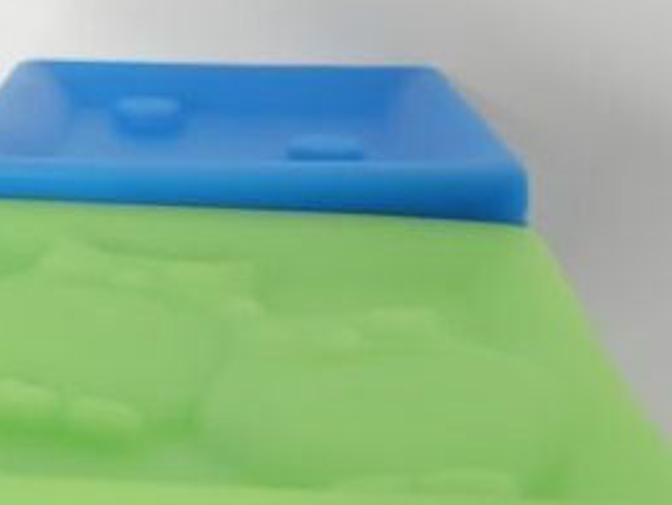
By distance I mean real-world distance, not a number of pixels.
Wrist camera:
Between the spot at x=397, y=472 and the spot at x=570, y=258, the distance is 10.2 centimetres.
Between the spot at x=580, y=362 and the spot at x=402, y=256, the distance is 1.9 centimetres.
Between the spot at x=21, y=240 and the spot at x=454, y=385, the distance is 3.6 centimetres.
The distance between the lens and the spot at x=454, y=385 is 8.5 centimetres.
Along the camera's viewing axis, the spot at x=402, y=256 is 10.3 centimetres out.
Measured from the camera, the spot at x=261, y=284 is 9.6 centimetres away.
